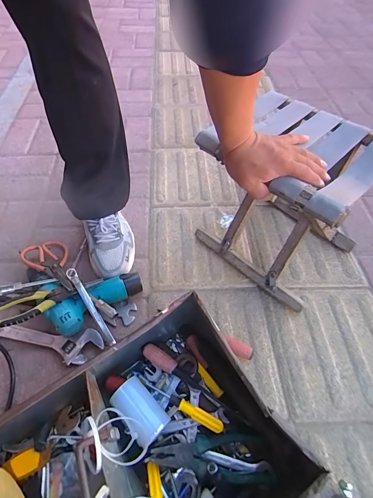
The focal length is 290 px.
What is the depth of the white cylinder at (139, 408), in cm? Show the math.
Edge pixels: (118, 388), (157, 437)
Physical span: about 9.7 cm
Span in pixels = sqrt((157 - 118)^2 + (437 - 388)^2) = 63 px
Distance from the camera = focal length * physical span / span in pixels = 290 * 9.7 / 63 = 44.7 cm
